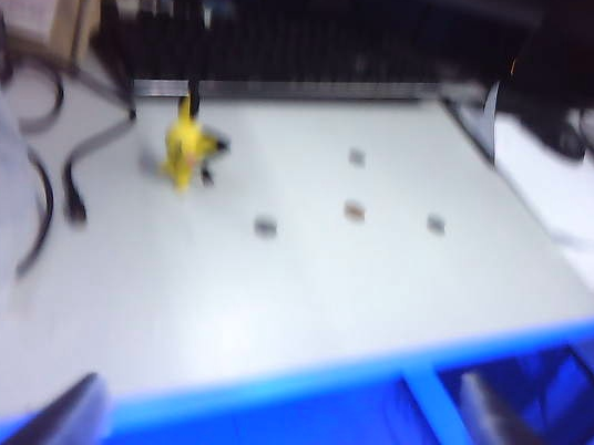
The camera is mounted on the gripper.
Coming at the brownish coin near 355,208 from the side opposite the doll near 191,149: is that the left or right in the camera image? Right
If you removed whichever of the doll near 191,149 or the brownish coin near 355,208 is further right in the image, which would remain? The doll
